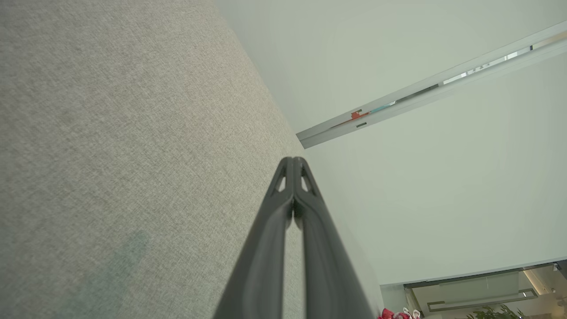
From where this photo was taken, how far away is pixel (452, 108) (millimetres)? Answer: 664
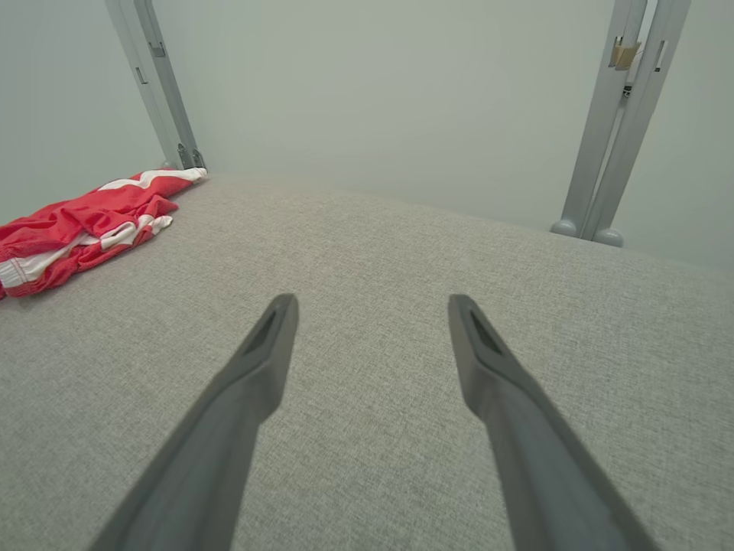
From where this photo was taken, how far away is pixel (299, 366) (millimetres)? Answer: 241
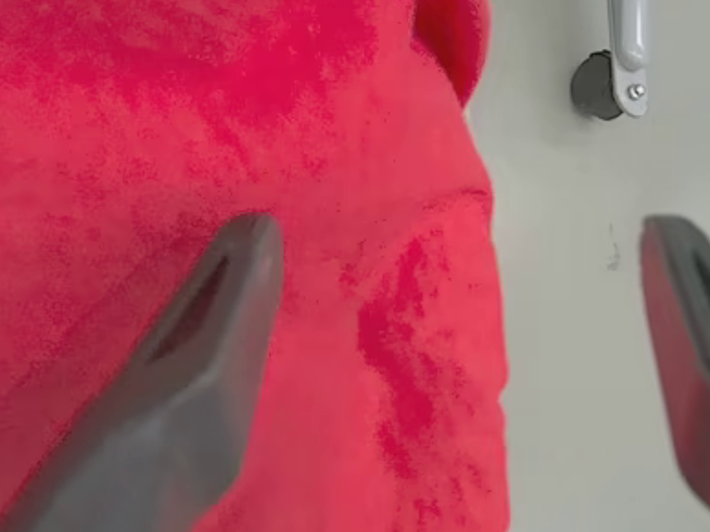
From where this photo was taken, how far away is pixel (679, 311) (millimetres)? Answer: 90
